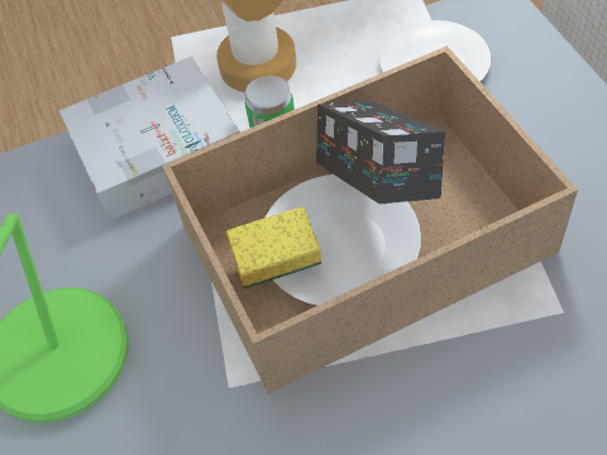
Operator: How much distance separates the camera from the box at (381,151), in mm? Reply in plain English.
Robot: 825mm from the camera.
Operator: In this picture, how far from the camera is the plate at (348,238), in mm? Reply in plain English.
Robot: The plate at (348,238) sits about 1002mm away.
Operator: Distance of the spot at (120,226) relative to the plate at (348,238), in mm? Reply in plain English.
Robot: It's about 293mm.
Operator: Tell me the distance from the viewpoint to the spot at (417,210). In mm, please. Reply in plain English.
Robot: 1022mm from the camera.
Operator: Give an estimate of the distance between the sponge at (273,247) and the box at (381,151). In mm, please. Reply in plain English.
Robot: They're about 185mm apart.
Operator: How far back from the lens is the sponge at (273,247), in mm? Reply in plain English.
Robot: 934mm from the camera.
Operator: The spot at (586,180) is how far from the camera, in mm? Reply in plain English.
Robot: Close to 1032mm.
